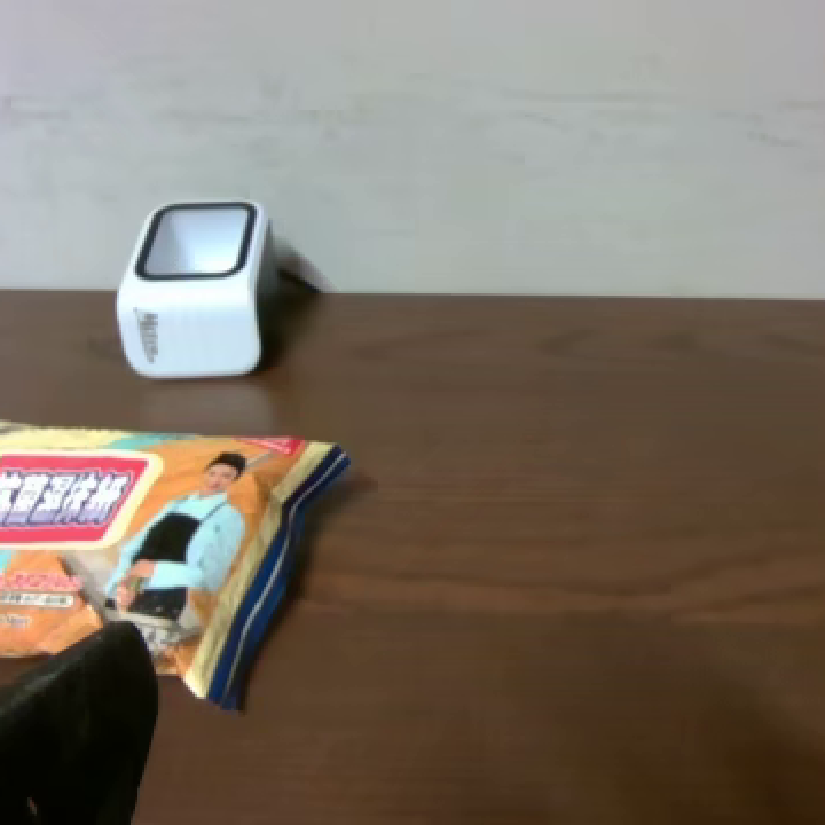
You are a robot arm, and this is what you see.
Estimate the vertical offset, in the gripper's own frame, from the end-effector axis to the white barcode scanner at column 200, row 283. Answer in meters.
It's 0.050 m down in the gripper's frame.
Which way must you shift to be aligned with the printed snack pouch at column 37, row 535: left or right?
Left!
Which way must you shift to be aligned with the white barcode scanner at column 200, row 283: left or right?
Left!
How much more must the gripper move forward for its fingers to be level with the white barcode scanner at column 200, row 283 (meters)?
About 0.385 m along the axis.
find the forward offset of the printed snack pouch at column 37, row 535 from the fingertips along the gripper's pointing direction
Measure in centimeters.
Roughly 18.4 cm ahead of the tips.
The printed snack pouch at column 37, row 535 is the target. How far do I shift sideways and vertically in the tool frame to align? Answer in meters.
Shift 0.201 m left and 0.104 m down.
